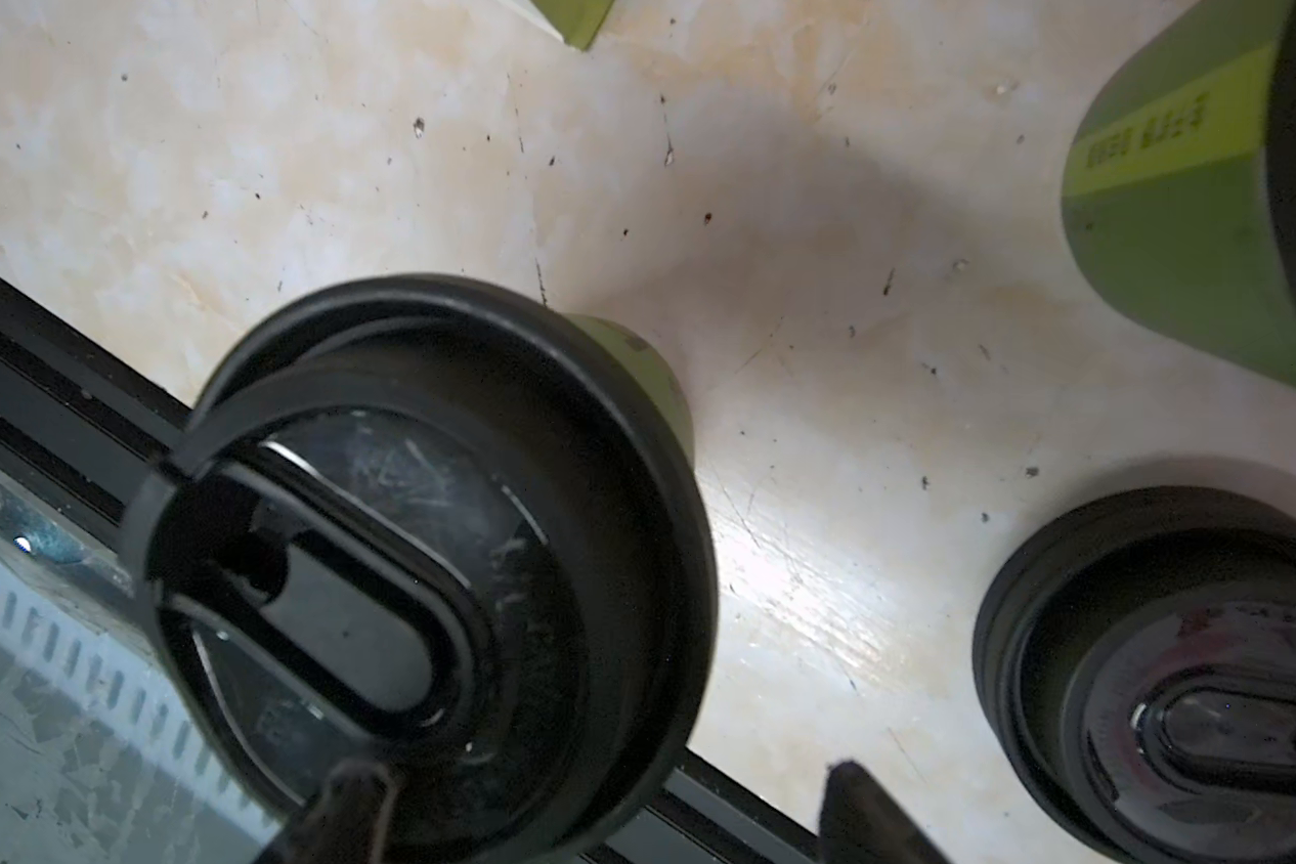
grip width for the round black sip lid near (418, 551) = 7.8 centimetres
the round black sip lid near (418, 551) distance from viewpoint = 8.8 centimetres
